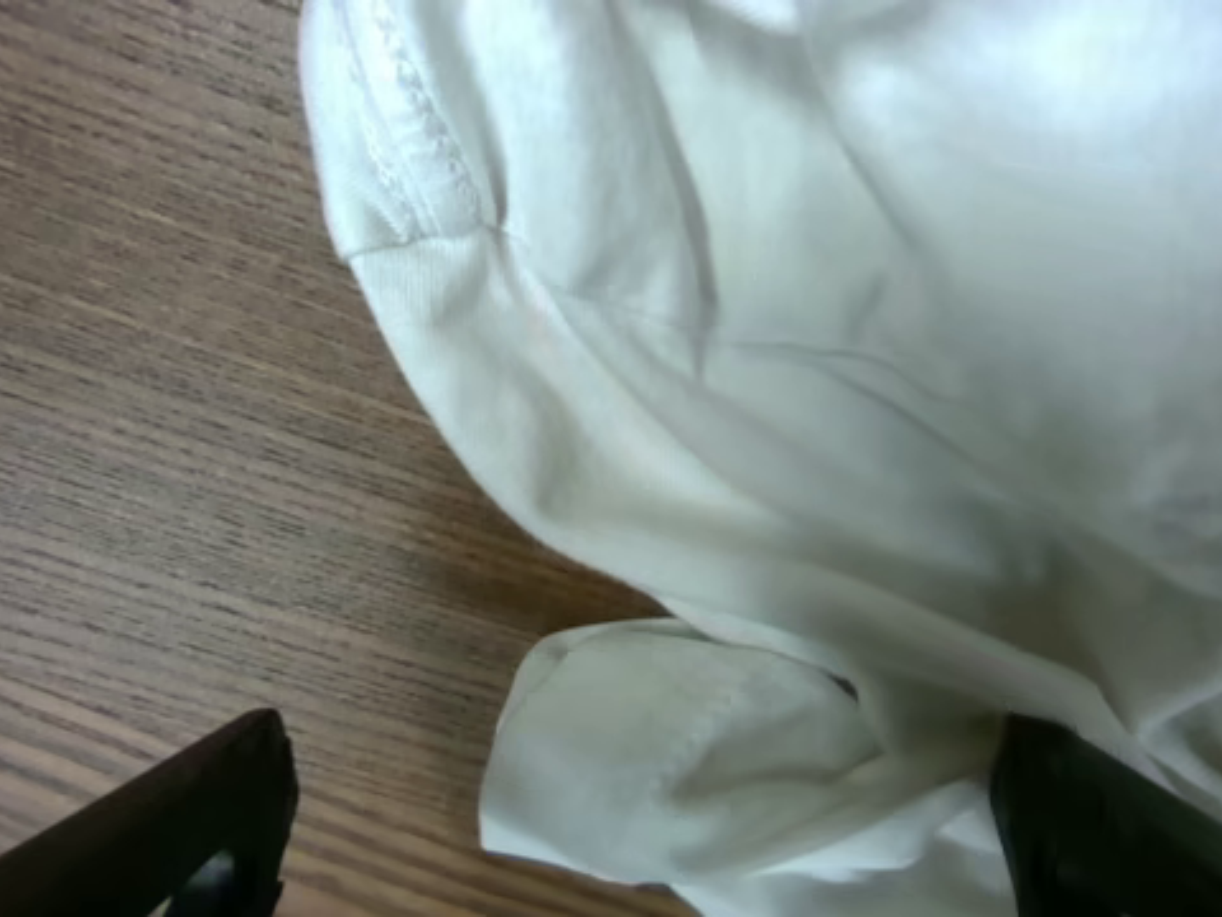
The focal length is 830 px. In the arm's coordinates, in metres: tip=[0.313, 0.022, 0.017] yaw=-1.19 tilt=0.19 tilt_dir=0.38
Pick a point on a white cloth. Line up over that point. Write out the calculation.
White cloth: pixel (917, 309)
Going straight down, the gripper lands at: (644, 658)
Offset right in the image ≈ 0.034 m
Offset up in the image ≈ 0.050 m
Image right, in the arm's axes = (cos(yaw), sin(yaw)) = (cos(-1.19), sin(-1.19)) = (0.372, -0.928)
Image up, in the arm's axes = (-sin(yaw), cos(yaw)) = (0.928, 0.372)
Move = offset right × image right + offset up × image up = 0.034 × (0.372, -0.928) + 0.050 × (0.928, 0.372) = (0.059, -0.013) m
Goal = tip + move = (0.313, 0.022) + (0.059, -0.013) = (0.372, 0.009) m
Length of the move = √(0.059² + (-0.013)²) = 0.060 m
Lined up already (within 0.02 m)? 0.060 ≥ 0.02, so no
